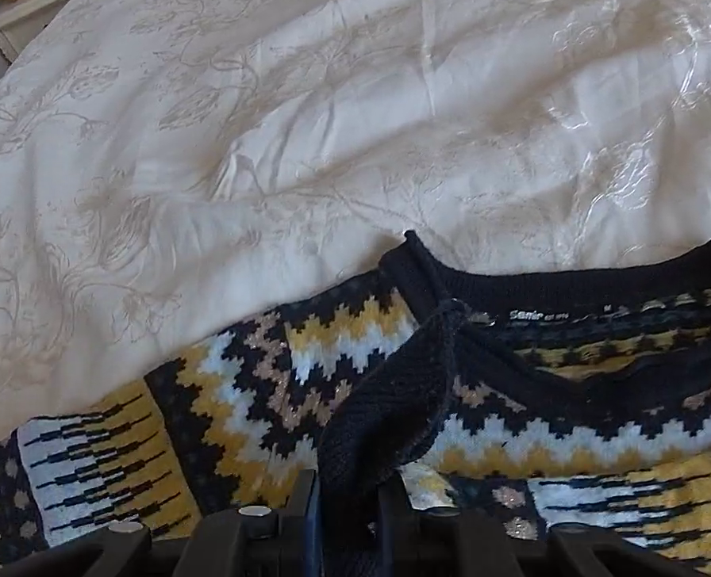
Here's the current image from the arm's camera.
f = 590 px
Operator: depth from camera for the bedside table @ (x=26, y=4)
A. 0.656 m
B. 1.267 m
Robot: B
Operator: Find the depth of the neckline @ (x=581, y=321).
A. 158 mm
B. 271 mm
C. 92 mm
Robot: B
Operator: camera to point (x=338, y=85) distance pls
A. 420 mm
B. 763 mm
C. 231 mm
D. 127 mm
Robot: A
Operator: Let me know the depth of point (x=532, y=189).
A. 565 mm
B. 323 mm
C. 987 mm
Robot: B
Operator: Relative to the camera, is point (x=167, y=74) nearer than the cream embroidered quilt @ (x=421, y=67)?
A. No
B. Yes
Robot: A
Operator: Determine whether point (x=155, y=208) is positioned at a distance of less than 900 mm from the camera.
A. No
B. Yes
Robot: B
